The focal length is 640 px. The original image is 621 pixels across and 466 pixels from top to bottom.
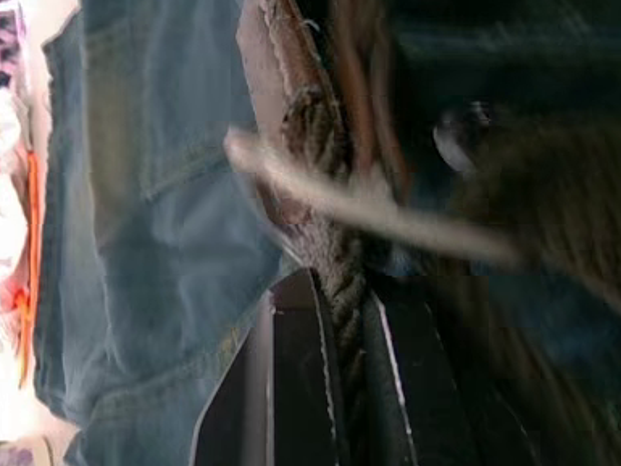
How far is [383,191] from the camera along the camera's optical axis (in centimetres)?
8.1

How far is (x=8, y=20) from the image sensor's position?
0.806 m

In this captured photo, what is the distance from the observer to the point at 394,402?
0.064 m

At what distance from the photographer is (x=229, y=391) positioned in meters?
0.067

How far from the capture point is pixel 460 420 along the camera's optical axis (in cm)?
6.2

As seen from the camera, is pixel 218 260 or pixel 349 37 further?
pixel 218 260

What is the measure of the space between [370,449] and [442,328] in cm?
1.6

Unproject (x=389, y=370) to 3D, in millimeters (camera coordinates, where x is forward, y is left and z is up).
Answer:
(66, -8, -14)

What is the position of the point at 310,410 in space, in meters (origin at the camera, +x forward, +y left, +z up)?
(0.062, 0.000, -0.018)

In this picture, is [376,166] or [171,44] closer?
[376,166]

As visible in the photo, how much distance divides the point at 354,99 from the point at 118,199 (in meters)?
0.259

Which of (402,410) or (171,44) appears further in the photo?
(171,44)

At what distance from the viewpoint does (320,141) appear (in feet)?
0.269

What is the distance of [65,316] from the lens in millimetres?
421

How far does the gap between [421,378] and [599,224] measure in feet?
0.093

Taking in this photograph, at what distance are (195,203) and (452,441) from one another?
21.1 centimetres

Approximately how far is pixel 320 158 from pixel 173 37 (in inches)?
9.32

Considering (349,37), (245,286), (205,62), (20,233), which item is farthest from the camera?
(20,233)

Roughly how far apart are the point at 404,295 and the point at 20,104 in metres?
0.605

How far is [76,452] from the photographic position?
30.8cm

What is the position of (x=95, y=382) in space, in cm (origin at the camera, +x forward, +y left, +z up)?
(31.5, 10.9, -7.6)

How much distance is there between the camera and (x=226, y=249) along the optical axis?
23.7cm

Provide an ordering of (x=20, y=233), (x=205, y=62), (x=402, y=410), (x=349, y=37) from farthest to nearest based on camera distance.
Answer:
(x=20, y=233) → (x=205, y=62) → (x=349, y=37) → (x=402, y=410)
